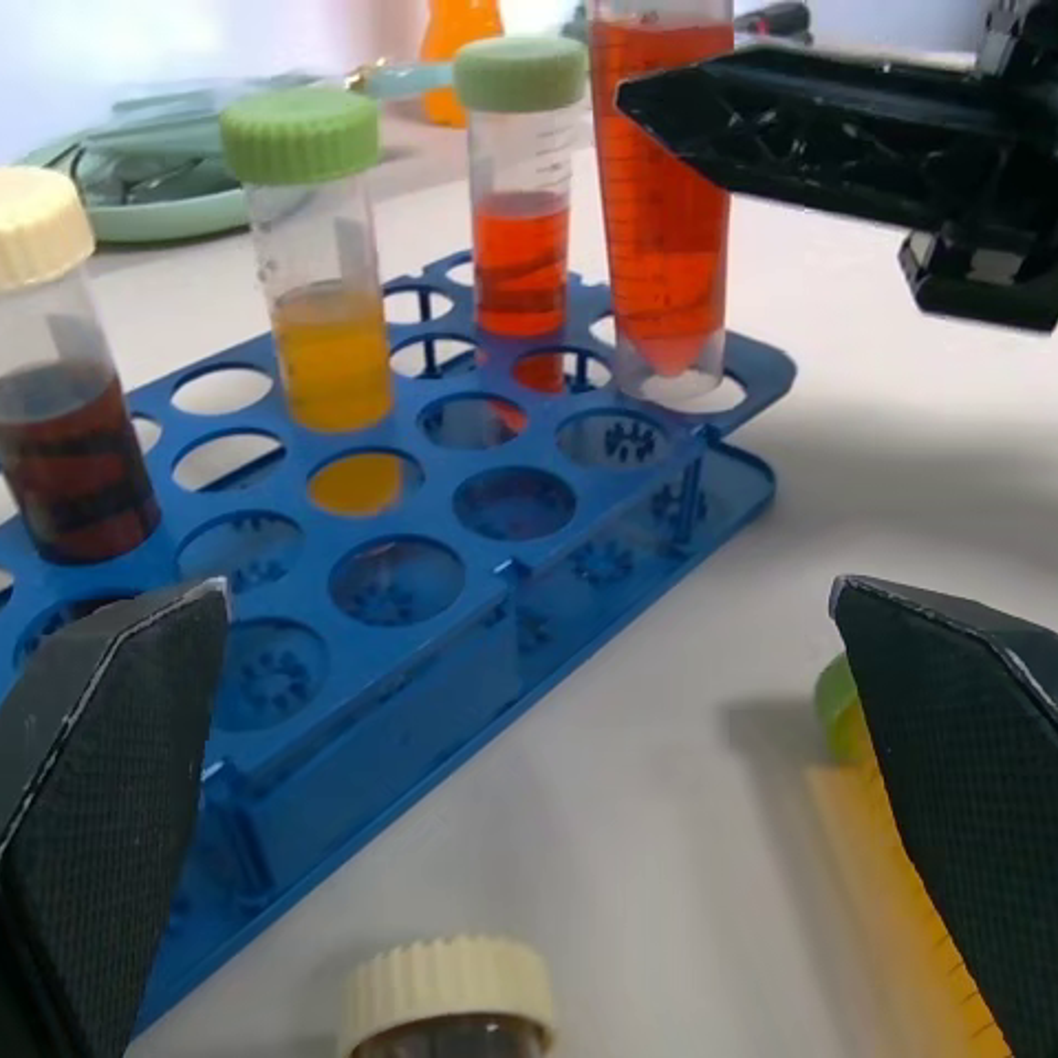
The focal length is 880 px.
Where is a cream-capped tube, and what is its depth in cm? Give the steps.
Pixel: (428, 1006)
Edges: (344, 996), (552, 996)
Span in the image = 552 - 344 = 208 px
Actual span ≈ 3.2 cm
Distance = focal length × actual span / span in the image = 880 × 3.2 / 208 = 13.5 cm
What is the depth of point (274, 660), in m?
0.167
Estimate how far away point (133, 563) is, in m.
0.183
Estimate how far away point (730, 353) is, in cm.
24.4
